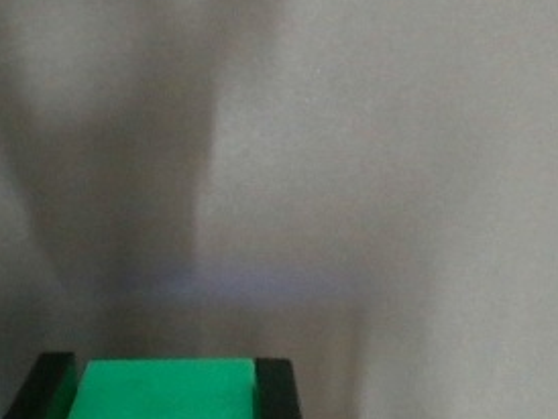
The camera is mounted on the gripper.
How much depth separates the spot at (68,72) from the spot at (518,131) (millimetres)?
Answer:
28 millimeters
How much depth separates the spot at (184,399) from the spot at (339,184) (millimetres)?
Answer:
49 millimeters
How far into the scene is the spot at (316,62), counting from the camera (millimetres)?
Answer:
193 millimeters
I want to know how far the spot at (9,49) is from the camera. Use millimetres.
Answer:
178 millimeters
What's the range from the camera to the spot at (117,102) (millimetres)?
Answer:
189 millimeters
What distance is there between the spot at (518,131) and the spot at (339,184) (millimetres)?
Answer:
49 millimeters
